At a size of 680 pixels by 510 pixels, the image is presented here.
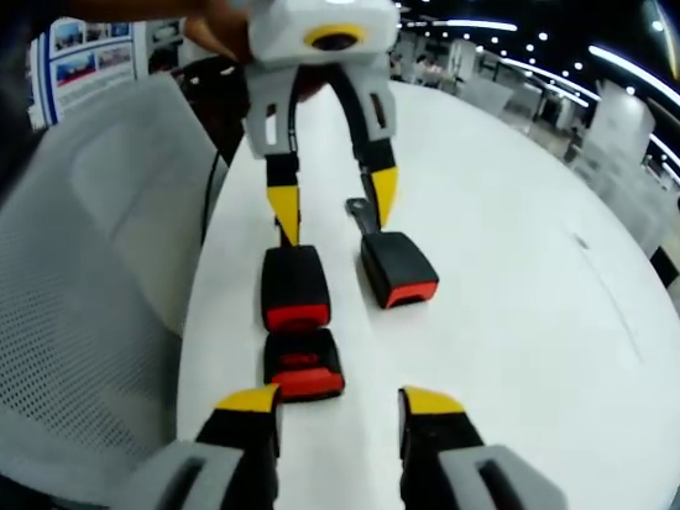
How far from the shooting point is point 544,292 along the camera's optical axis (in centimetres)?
24.9

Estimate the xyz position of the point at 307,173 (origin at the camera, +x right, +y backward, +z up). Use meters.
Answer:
(-0.047, -0.370, 0.121)

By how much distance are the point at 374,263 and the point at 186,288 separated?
0.623ft

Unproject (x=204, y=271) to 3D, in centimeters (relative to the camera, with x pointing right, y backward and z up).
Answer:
(-13.0, -22.7, -1.4)

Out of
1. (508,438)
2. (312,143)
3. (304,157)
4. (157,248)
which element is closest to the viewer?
(508,438)

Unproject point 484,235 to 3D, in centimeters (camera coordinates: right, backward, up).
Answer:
(19.0, -30.8, 2.9)

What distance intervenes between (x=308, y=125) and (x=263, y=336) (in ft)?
1.649

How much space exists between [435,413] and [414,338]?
0.124 meters

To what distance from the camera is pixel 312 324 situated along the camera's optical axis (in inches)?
7.20

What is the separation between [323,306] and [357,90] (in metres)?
0.151

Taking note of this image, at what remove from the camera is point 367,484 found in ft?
0.386

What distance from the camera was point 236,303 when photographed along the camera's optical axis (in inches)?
8.13

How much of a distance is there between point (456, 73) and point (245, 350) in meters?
5.780

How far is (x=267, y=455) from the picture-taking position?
0.061 meters

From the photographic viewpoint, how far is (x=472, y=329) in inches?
8.19

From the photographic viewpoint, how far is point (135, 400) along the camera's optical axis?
0.116 metres

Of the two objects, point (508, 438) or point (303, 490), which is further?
point (508, 438)

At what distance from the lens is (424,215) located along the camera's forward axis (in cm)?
32.0

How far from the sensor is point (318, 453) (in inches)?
5.17

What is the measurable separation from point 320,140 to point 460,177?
270 millimetres

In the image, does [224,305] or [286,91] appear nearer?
[286,91]

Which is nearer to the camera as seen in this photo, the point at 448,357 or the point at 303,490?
the point at 303,490

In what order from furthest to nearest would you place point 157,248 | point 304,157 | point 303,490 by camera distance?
point 304,157, point 157,248, point 303,490
